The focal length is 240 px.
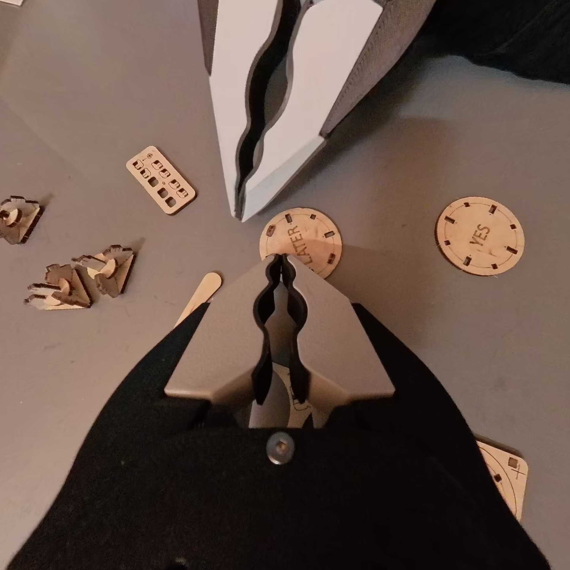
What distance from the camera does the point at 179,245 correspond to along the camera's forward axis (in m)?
0.159

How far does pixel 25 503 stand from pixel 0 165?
0.222m

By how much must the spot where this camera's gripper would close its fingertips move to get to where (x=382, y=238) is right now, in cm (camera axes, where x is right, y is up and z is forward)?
(6.4, 1.6, 0.3)

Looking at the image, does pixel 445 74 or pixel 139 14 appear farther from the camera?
pixel 139 14

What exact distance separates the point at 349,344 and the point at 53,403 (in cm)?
17.8

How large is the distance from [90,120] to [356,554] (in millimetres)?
270

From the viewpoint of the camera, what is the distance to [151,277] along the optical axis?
15.5 centimetres

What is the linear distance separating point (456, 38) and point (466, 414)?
10.09 inches

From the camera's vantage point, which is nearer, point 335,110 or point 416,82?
point 335,110

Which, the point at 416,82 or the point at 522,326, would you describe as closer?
the point at 522,326

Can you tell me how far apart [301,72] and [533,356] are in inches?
7.51

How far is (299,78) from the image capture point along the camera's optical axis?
3.72 inches

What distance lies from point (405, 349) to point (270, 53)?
126 mm

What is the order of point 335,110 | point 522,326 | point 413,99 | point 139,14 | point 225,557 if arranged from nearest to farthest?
point 225,557
point 335,110
point 522,326
point 413,99
point 139,14

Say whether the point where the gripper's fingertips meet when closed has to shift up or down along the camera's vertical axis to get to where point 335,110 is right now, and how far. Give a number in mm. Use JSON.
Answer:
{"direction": "up", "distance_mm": 56}

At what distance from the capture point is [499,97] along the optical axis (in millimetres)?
172

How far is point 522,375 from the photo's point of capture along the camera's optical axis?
137 millimetres

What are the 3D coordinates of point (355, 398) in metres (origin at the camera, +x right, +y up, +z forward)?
(0.019, -0.030, 0.064)

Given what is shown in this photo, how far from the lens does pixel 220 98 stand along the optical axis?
10.8 cm

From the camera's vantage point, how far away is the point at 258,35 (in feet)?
0.304

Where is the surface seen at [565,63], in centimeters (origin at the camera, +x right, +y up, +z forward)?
(19.2, 15.1, 16.3)

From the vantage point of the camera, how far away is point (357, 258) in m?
0.154

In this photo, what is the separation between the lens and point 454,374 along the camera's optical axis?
0.138 m

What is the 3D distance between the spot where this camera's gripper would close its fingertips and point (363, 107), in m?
0.131

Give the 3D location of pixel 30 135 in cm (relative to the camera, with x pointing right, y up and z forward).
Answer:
(-19.1, 11.2, 17.9)

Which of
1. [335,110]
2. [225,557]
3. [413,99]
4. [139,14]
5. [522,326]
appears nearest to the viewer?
[225,557]

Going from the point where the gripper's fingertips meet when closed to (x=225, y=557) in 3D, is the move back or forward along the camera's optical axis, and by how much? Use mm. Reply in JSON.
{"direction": "back", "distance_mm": 115}
